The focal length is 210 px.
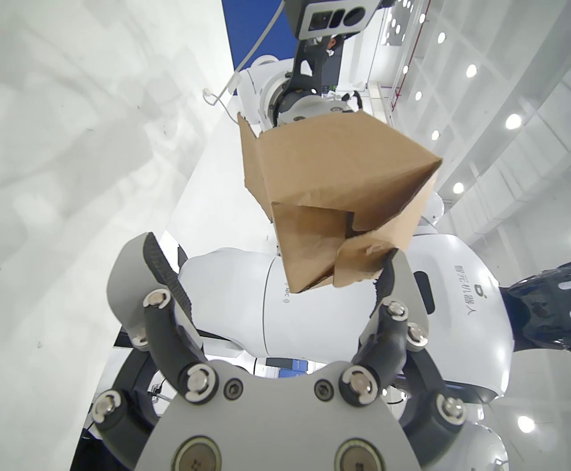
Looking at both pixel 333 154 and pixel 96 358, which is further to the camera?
pixel 96 358

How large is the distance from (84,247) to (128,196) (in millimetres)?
80

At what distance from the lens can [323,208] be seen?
0.322ft

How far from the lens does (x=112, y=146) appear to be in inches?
8.87

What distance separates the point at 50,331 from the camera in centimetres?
17.4

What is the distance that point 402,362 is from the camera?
6.6 centimetres

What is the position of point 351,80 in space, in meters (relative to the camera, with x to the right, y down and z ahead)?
(2.330, -5.107, 6.578)

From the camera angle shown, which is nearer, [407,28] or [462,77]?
[462,77]

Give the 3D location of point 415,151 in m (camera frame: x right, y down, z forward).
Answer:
(0.062, -0.041, 0.094)

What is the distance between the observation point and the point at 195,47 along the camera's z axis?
357mm

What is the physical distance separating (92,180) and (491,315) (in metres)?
0.539

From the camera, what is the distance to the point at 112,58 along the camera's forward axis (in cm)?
20.9

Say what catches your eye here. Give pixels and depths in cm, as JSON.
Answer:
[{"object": "carton", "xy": [339, 178], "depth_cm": 8.8}]

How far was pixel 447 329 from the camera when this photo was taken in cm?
28.9

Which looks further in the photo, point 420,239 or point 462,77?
point 462,77

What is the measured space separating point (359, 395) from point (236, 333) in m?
0.367

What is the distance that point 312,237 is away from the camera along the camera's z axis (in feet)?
0.359

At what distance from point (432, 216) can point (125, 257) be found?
21.67 inches
